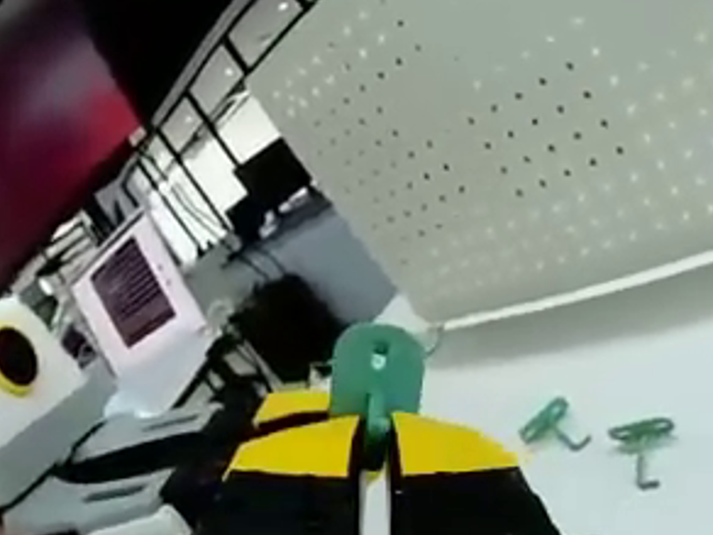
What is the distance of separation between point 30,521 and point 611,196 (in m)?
0.429

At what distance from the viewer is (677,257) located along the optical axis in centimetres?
38.3

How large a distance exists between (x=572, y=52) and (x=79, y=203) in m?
0.719

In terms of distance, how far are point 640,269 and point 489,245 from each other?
151 millimetres

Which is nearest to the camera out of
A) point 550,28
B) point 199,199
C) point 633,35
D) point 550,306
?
point 633,35

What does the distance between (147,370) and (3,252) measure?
0.346 m

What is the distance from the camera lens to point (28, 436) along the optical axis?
147 mm

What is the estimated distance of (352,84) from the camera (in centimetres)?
46.5

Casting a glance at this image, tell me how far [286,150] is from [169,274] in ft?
7.513

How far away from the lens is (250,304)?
9.324 feet

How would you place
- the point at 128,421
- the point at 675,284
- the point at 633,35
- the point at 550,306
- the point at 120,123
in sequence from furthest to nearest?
1. the point at 120,123
2. the point at 550,306
3. the point at 675,284
4. the point at 633,35
5. the point at 128,421

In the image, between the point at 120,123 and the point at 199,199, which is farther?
the point at 199,199

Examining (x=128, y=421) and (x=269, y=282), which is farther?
(x=269, y=282)

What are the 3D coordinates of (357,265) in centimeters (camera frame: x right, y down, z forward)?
(0.6, -1.1, 243.6)

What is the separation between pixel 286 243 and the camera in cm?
263.9

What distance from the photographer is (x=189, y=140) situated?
5475 millimetres

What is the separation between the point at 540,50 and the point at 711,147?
153 mm

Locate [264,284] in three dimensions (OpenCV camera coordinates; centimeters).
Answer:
(-51.8, 10.5, 291.4)

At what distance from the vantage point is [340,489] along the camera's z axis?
0.270 feet

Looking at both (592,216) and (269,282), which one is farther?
(269,282)

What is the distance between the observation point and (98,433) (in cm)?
18.4

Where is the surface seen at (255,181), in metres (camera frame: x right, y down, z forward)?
(-0.597, -0.491, 2.962)

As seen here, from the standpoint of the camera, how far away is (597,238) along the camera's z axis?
41.9 cm
